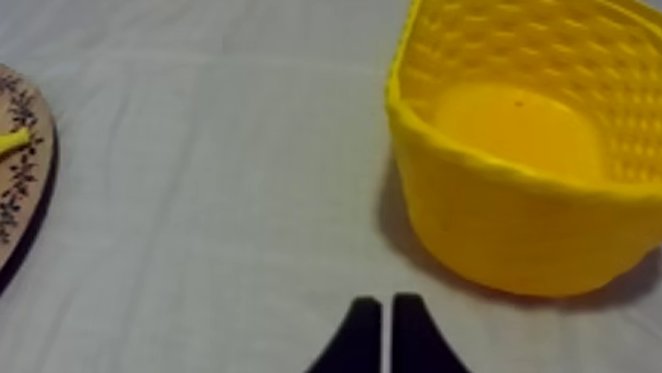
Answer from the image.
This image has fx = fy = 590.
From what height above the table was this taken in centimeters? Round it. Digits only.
26
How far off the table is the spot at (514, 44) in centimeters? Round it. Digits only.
4
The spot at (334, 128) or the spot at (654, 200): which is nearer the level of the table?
spot at (334, 128)
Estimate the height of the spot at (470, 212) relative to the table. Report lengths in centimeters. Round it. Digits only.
6
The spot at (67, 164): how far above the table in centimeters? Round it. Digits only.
0
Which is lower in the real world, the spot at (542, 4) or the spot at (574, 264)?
spot at (574, 264)
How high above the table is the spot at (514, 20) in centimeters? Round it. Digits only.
6
